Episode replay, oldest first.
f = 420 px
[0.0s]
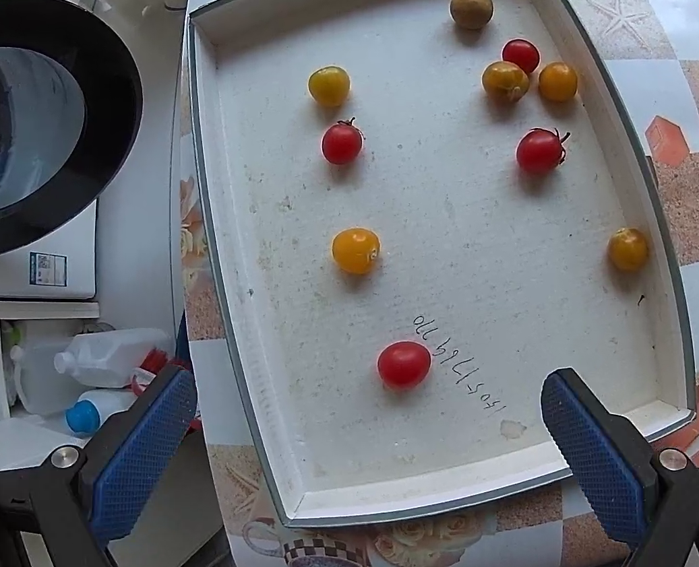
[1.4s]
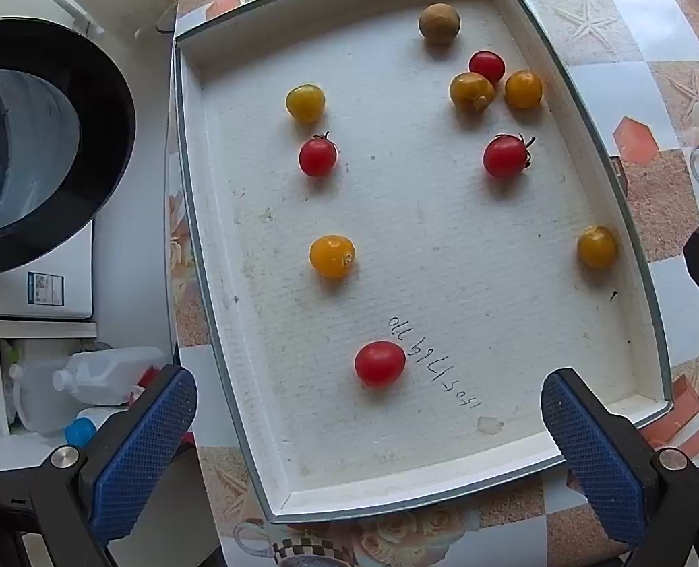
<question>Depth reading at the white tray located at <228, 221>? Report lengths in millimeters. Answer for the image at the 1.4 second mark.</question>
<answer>233 millimetres</answer>
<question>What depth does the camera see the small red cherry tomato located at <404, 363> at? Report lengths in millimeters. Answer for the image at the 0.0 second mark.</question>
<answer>182 millimetres</answer>
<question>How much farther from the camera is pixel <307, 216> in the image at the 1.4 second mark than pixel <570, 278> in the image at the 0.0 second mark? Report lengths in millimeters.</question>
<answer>37 millimetres</answer>
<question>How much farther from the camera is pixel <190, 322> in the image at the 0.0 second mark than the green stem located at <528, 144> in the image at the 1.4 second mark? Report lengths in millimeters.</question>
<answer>35 millimetres</answer>
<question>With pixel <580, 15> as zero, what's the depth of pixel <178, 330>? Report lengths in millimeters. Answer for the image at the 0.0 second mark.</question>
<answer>658 millimetres</answer>
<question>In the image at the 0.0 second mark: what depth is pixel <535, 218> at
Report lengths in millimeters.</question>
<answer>189 millimetres</answer>
